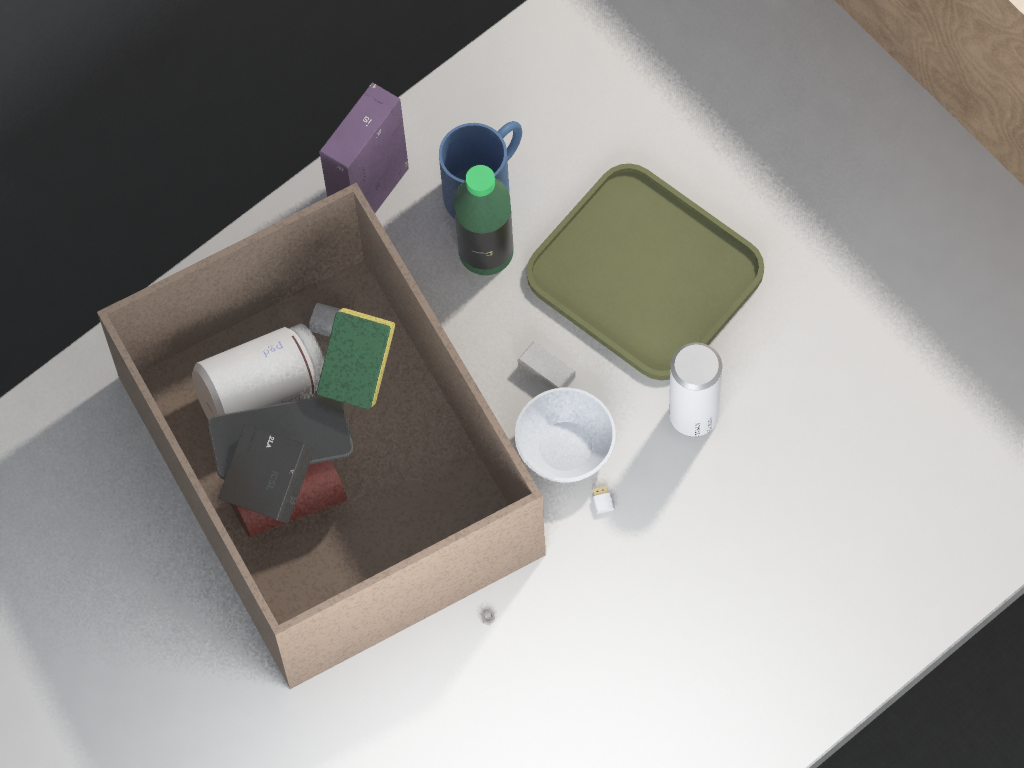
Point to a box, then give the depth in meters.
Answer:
(266, 473), 3.585 meters

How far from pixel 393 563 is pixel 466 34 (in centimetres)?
100.1

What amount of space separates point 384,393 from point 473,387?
0.676 feet

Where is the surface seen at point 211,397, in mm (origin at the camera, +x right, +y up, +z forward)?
(-312, -14, 3668)

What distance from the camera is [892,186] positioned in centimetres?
383.6

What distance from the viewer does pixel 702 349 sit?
3.621 m

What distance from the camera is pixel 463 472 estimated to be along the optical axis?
3.716 meters

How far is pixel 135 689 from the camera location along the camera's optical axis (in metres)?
3.635

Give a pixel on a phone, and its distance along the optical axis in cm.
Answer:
(289, 422), 363.4 cm

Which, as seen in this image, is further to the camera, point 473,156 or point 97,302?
point 97,302

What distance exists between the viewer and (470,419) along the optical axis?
3663 mm

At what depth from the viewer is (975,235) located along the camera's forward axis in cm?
381.0

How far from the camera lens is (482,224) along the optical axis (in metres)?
3.694

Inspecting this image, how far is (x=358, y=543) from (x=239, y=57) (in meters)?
0.684

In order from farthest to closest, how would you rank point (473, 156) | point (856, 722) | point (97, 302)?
1. point (97, 302)
2. point (473, 156)
3. point (856, 722)

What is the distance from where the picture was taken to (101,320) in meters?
3.617

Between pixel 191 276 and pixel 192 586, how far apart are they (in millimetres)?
324

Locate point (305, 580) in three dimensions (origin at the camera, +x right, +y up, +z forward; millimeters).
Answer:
(-215, -204, 3673)
